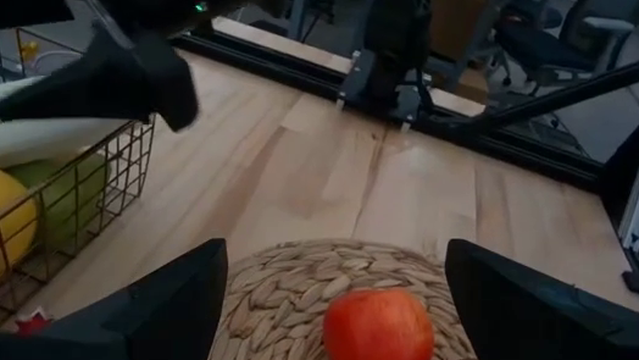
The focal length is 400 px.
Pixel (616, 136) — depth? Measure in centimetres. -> About 291.1 centimetres from the camera.
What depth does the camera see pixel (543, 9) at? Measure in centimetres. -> I'd estimate 281.5 centimetres.
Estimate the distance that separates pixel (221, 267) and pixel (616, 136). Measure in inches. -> Somewhere around 140.6 inches.
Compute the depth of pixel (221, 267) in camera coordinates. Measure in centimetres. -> It's about 10.0 centimetres away.
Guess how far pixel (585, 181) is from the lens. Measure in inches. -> I'd say 23.5 inches.
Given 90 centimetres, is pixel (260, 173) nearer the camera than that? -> Yes
